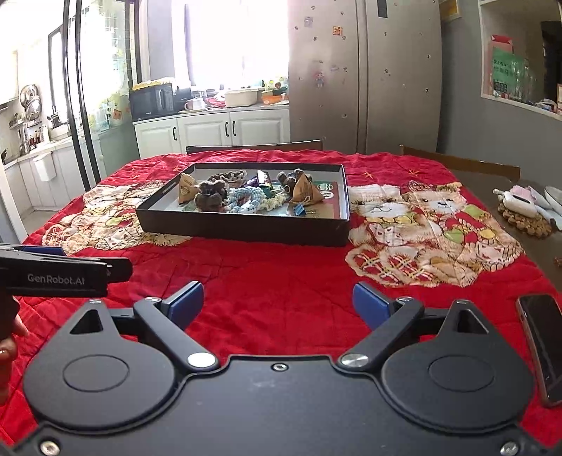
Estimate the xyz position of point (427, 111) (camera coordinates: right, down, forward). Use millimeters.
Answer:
(864, -636, 1250)

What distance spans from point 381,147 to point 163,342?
1548mm

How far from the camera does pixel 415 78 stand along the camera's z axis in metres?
1.17

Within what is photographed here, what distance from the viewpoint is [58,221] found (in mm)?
419

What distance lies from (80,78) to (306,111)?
5.331 feet

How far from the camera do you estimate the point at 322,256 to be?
12.44 inches

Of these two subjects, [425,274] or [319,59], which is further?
[319,59]

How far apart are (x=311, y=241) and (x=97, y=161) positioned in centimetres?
215.8

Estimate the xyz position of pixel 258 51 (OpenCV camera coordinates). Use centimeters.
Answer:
(-18.1, -145.6, 190.5)

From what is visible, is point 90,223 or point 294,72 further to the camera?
point 294,72

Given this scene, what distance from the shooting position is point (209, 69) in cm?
203.6

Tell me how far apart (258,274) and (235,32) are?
233.7 cm

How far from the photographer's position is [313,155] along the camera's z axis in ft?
2.17

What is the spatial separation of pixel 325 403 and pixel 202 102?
7.081ft

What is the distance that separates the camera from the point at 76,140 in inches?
54.93

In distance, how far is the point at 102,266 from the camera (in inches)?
5.37

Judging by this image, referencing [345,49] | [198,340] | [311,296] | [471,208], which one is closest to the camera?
[198,340]

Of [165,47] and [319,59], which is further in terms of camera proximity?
[165,47]

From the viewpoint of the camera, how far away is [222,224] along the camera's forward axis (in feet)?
1.13

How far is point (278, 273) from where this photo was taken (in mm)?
295

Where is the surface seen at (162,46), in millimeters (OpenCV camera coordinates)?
(-1085, -1620, 1852)

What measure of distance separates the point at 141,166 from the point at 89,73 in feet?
5.69

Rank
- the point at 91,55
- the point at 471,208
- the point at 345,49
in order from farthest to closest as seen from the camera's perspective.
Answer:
the point at 91,55 > the point at 345,49 > the point at 471,208
